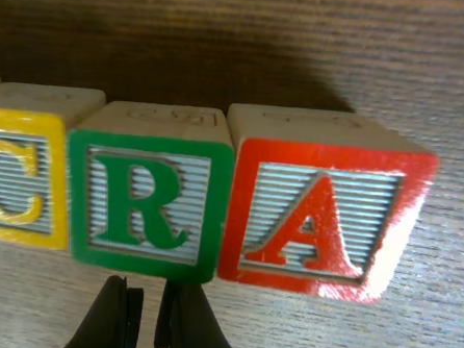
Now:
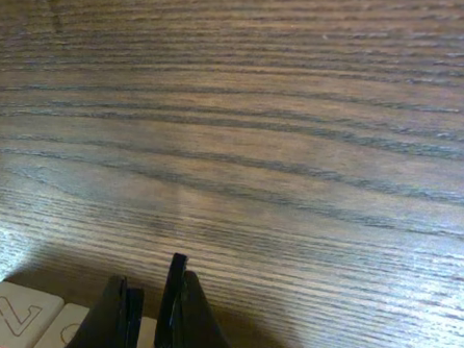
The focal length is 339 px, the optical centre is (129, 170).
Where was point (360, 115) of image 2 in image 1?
out of view
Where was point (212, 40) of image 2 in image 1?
out of view
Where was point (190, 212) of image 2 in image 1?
out of view
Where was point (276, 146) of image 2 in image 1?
out of view
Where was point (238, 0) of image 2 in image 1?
out of view
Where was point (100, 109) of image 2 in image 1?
out of view
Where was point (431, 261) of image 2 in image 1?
out of view
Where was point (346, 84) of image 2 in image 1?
out of view
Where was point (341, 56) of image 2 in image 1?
out of view
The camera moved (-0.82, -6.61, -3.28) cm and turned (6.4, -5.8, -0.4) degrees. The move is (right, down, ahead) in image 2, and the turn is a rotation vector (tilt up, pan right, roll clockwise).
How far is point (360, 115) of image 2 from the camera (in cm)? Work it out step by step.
Same point in image 1: out of view, so can't triangulate
Estimated depth: about 8.9 cm
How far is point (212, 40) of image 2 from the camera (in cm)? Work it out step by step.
Same point in image 1: out of view, so can't triangulate
Estimated depth: about 9.7 cm
